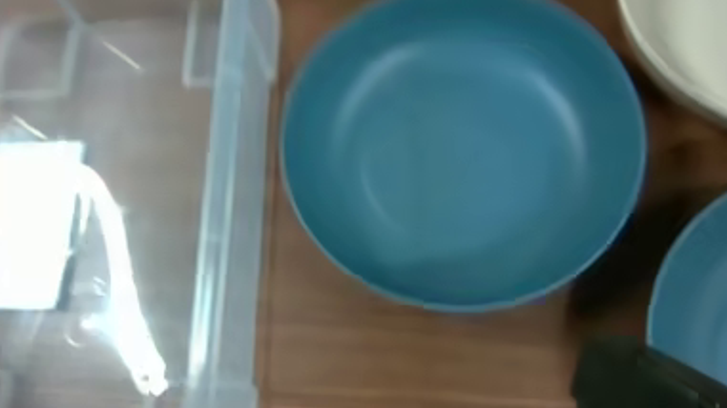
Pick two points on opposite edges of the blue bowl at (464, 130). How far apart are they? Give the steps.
Actual span ~ 19.6 cm
Edge pixels: (283, 145), (643, 145)
Span in the image = 643 - 283 = 360 px
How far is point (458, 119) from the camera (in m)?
0.396
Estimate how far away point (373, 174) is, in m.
0.396
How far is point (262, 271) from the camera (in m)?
0.389
